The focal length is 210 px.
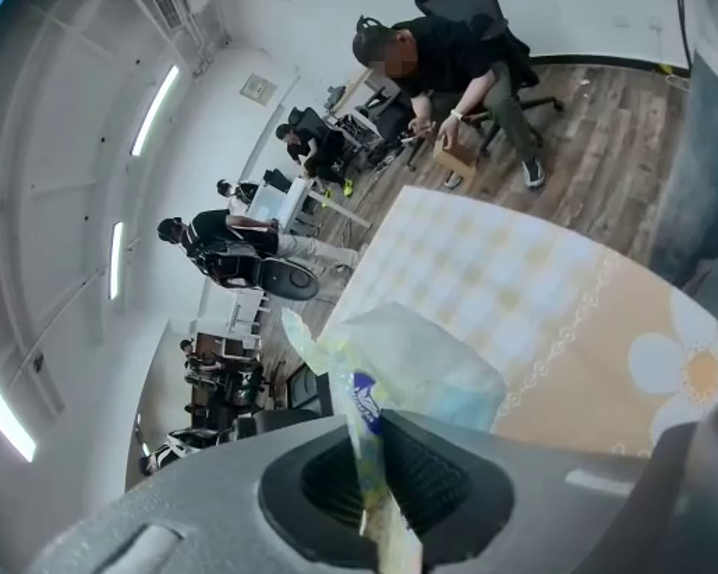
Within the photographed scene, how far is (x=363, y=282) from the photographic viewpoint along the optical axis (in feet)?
1.787

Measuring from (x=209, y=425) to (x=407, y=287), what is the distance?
254.3 cm

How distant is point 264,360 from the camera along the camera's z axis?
3.881m

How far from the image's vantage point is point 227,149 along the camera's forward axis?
3.328 metres

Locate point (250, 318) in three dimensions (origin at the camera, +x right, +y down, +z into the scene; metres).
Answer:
(-2.601, 0.705, 4.782)

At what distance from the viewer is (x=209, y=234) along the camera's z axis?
1.271 meters

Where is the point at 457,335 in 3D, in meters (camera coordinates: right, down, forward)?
(0.149, 0.071, 0.292)

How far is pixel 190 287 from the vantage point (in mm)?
3991

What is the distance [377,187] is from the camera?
2275 mm

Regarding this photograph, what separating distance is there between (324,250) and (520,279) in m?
1.683

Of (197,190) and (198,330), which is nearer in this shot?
(197,190)

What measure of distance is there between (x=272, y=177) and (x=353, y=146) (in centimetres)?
164.7

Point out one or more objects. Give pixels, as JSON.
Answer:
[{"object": "pack", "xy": [421, 360]}]

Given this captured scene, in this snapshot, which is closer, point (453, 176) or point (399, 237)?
point (399, 237)

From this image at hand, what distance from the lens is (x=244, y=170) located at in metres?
3.644

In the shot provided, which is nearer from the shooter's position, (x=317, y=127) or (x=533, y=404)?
(x=533, y=404)

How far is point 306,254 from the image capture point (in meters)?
1.773

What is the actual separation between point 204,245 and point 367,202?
5.550ft
